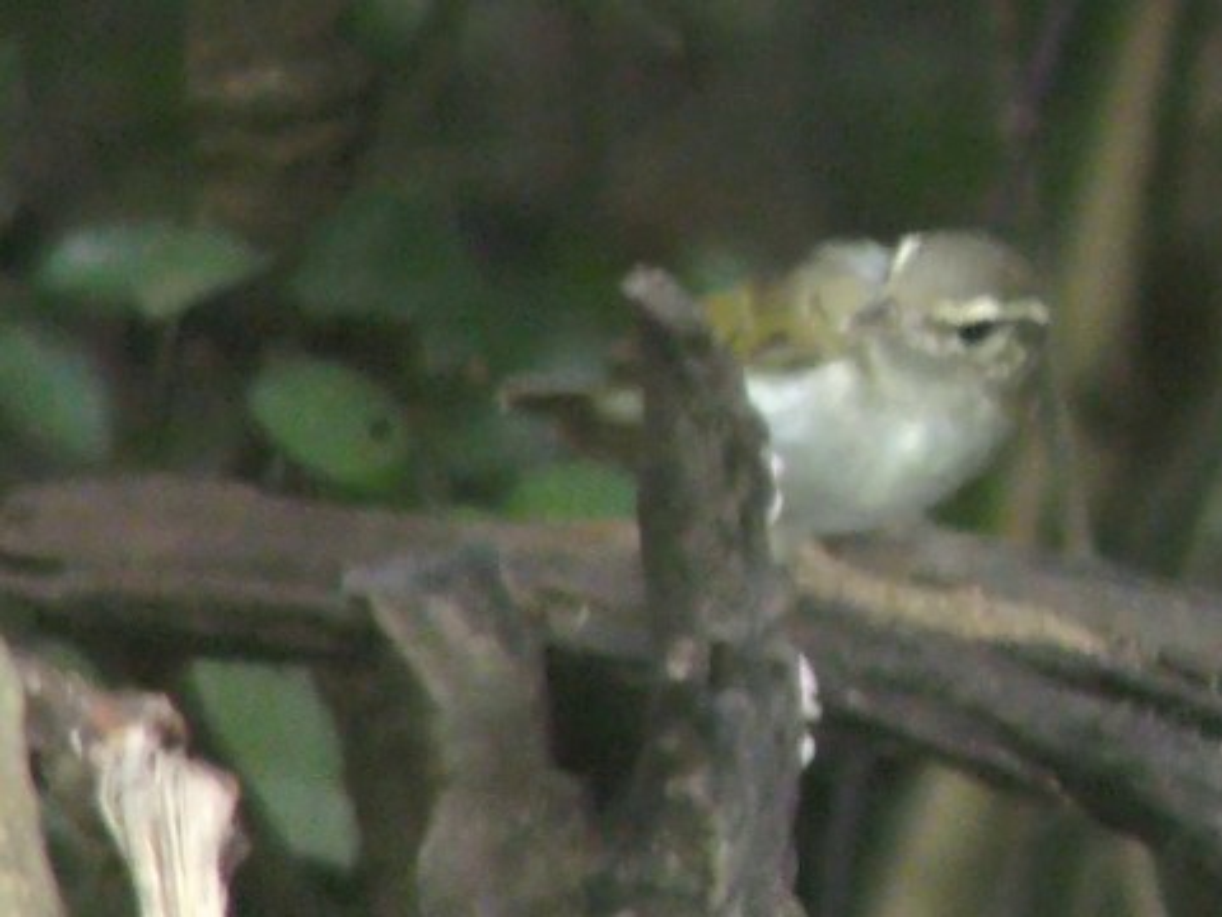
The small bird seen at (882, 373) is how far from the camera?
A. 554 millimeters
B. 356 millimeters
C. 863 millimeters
A.
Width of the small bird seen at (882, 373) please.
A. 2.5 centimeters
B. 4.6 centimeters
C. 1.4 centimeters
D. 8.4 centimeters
B.
